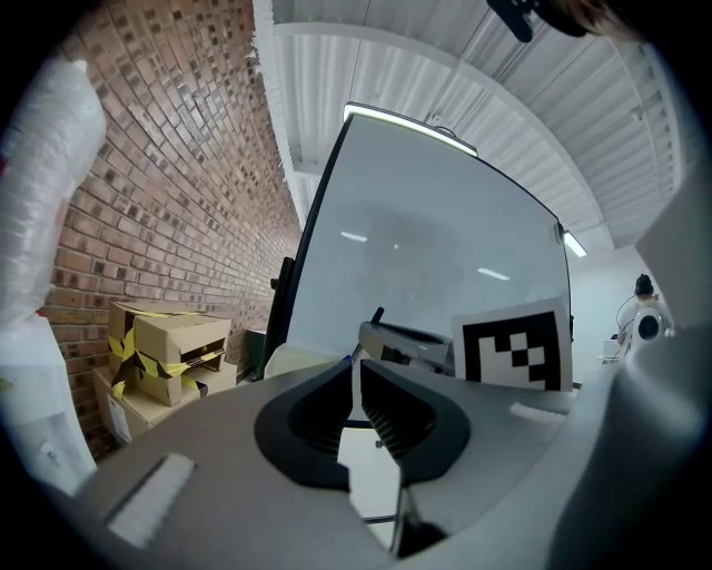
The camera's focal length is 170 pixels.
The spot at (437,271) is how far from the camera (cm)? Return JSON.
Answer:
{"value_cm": 38.2}
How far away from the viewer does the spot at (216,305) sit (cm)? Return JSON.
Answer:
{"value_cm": 103.5}
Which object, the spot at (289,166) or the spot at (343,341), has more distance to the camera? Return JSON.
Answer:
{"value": "spot at (289,166)"}
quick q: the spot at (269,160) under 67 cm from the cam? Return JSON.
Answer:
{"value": false}
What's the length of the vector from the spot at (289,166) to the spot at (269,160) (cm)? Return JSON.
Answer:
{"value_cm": 52.9}
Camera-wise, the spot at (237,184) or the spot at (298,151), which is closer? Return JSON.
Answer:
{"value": "spot at (237,184)"}
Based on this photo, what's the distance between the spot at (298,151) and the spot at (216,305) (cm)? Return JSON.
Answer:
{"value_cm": 206.9}
